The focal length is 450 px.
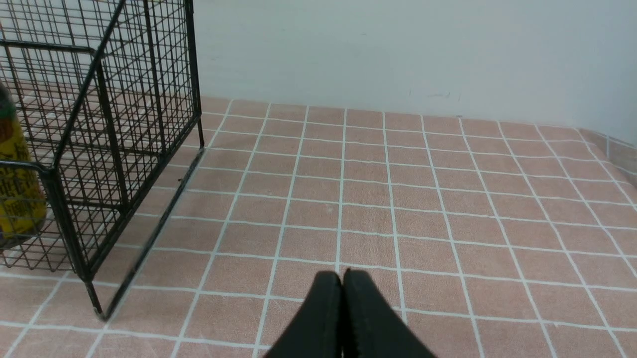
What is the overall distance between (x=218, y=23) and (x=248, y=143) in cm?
15.4

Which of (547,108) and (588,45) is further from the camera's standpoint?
(547,108)

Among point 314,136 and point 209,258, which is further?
point 314,136

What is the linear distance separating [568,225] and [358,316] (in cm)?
38.9

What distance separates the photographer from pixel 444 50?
53.6 cm

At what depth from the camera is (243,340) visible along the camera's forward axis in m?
0.29

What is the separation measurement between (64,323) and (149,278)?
5.9 centimetres

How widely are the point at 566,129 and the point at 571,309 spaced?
0.32 meters

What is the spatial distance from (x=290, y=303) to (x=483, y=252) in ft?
0.55

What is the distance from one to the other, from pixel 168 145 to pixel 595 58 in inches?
19.22

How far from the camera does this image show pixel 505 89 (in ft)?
1.84

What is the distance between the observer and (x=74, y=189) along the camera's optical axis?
0.40 meters

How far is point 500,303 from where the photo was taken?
1.094ft

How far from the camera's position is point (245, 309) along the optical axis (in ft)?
1.03

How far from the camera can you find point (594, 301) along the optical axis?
1.117 feet

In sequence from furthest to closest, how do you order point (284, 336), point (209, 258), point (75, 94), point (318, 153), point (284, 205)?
point (75, 94), point (318, 153), point (284, 205), point (209, 258), point (284, 336)

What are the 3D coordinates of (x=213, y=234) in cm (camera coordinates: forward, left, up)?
(37.3, 9.5, -3.9)

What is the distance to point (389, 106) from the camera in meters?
0.58

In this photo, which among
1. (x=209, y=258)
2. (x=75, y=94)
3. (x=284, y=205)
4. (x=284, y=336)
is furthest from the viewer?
(x=75, y=94)

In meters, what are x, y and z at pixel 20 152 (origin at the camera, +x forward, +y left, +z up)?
(0.272, 0.185, 0.021)

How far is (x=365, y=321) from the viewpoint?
0.288 feet

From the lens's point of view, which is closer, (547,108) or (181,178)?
(181,178)

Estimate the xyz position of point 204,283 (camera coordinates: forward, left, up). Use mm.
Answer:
(329, 90, -70)
